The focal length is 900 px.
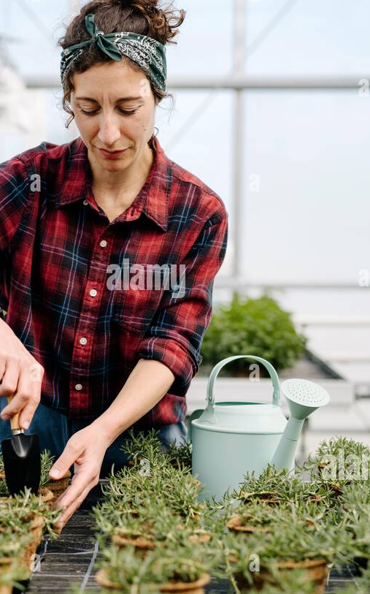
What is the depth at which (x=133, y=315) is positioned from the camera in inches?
73.7

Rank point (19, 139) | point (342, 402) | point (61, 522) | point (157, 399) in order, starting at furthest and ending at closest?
point (19, 139)
point (342, 402)
point (157, 399)
point (61, 522)

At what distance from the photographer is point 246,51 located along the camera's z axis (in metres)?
6.48

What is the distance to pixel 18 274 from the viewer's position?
6.20ft

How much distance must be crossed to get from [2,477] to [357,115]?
5.57 m

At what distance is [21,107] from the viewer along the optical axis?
5222 mm

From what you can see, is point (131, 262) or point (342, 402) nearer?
point (131, 262)

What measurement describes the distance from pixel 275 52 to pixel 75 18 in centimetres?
498

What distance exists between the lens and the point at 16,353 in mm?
1431

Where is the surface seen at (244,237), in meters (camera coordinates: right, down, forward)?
(0.43, -0.43, 6.56)

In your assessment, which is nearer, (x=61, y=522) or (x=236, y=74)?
(x=61, y=522)

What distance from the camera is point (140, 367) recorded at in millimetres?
1745

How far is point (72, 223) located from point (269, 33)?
16.2 ft

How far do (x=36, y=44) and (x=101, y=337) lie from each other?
5.04 metres

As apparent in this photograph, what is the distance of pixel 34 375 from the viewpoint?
4.66 feet

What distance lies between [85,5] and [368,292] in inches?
201

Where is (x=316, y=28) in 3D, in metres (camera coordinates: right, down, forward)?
(0.93, -1.90, 6.45)

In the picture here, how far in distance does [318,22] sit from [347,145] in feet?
2.92

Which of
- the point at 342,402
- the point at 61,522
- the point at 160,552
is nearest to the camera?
the point at 160,552

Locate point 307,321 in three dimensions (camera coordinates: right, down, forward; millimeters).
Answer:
(880, 174, 6484)

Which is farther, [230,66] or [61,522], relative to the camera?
[230,66]

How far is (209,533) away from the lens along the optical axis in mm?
1139

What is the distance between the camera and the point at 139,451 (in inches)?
64.7
